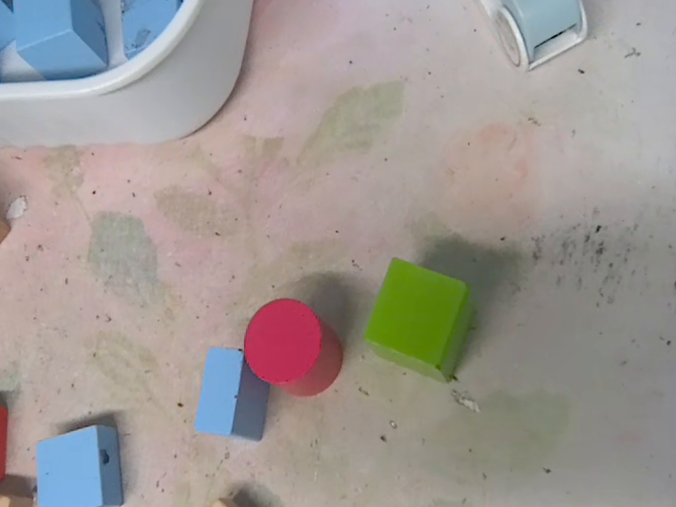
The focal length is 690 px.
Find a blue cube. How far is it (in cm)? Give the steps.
Position in the image: (76, 457)
Edges: (38, 478), (120, 466)
Apparent size = sqrt((120 - 38)^2 + (478 - 466)^2) = 83 px
Physical size ≈ 3.3 cm
Depth = focal length * physical size / apparent size = 690 * 3.3 / 83 = 27.4 cm
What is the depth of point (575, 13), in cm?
25.9
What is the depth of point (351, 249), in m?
0.284
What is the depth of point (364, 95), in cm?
30.2
